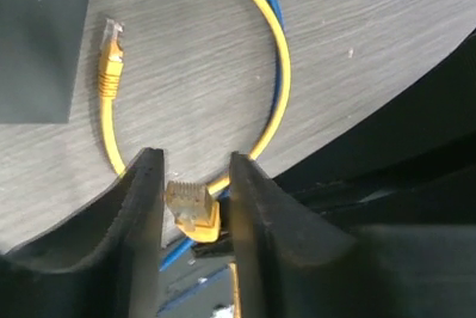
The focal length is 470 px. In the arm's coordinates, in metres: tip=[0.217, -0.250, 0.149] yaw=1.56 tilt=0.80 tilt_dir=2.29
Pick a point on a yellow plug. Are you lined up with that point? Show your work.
Yellow plug: at (196, 211)
Where the gripper would land if lowered vertically: (63, 71)
Error right in the image: about -0.008 m, after correcting for the viewing angle (in raw pixels, the point is right of the landing spot)
Error up in the image: about -0.012 m
Image right, in the arm's axes = (cos(yaw), sin(yaw)) = (cos(1.56), sin(1.56)) = (0.011, 1.000)
Image up, in the arm's axes = (-sin(yaw), cos(yaw)) = (-1.000, 0.011)
Move = error right * image right + error up * image up = -0.008 * (0.011, 1.000) + (-0.012) * (-1.000, 0.011) = (0.012, -0.008) m
Goal = tip + move = (0.217, -0.250) + (0.012, -0.008) = (0.229, -0.258) m
Length of the move = sqrt(0.012^2 + (-0.008)^2) = 0.014 m
Lined up (within 0.02 m)? 0.014 < 0.02, so yes
